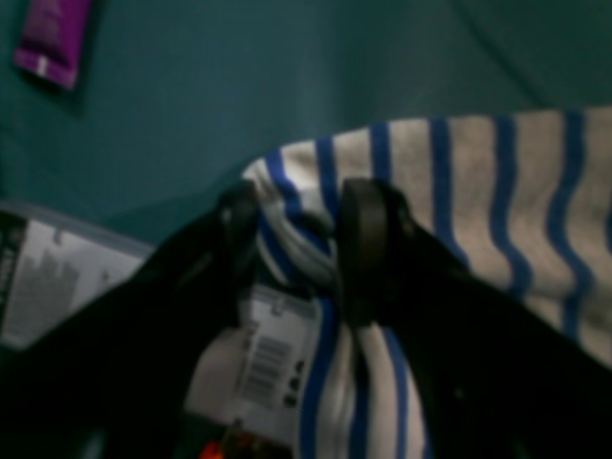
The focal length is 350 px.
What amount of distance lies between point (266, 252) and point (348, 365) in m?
0.043

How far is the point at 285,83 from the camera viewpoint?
0.119m

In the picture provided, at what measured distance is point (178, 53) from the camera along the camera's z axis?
121 mm

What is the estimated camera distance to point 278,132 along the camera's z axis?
4.74 inches

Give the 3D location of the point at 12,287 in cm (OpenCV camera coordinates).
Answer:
(-9.8, 1.9, 11.5)

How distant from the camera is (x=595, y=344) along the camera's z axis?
0.371 feet

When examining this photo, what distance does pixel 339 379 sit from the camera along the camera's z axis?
0.103m

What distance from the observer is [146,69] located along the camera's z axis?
0.403ft

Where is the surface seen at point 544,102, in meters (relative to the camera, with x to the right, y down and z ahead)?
(0.078, -0.041, 0.112)

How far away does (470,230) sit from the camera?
0.116m

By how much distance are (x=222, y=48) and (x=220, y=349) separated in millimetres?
101

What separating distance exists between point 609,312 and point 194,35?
167mm

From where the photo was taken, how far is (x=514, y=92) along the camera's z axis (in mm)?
112

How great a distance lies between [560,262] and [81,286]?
6.12 inches

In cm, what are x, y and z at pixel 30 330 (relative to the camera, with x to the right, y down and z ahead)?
(-9.2, 3.4, 11.6)

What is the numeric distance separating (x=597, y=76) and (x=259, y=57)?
0.111m

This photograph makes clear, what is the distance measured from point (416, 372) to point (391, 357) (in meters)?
0.017

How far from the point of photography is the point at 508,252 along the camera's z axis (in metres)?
0.113
